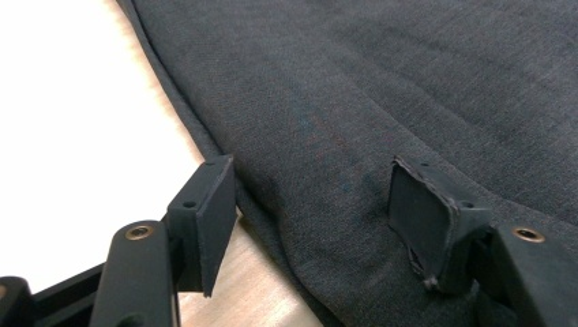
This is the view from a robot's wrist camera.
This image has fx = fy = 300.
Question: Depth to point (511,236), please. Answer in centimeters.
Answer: approximately 6.4 cm

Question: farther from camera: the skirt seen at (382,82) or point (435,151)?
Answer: the skirt seen at (382,82)

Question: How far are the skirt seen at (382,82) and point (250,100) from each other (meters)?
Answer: approximately 0.070 m

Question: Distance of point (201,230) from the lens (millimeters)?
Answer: approximately 69 mm

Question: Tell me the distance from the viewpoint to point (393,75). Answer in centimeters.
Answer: approximately 15.5 cm

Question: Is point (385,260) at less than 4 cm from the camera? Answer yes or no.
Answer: no

